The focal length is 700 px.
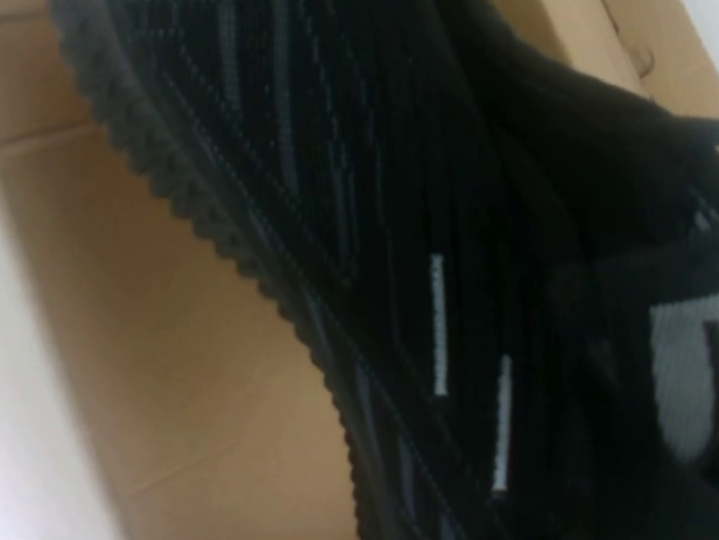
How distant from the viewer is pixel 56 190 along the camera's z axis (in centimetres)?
31.1

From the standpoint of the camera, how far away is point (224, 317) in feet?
1.072

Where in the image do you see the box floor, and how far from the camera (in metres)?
(160, 343), 0.313 metres

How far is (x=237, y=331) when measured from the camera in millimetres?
327

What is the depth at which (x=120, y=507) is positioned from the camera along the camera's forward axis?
0.960ft

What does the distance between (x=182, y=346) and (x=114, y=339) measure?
2.9cm

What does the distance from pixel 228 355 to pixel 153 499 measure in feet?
0.227

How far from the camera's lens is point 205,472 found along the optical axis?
306 millimetres

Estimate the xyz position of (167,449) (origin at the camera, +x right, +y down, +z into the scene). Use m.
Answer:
(-0.083, 0.078, 0.303)

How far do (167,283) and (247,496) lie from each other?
10.2cm

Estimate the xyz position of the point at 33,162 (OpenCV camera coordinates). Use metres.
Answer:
(-0.143, -0.047, 0.309)

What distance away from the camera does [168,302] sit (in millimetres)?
319

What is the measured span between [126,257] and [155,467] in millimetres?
94

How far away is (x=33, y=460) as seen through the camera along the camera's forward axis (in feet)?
0.942

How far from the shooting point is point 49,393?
0.296 metres
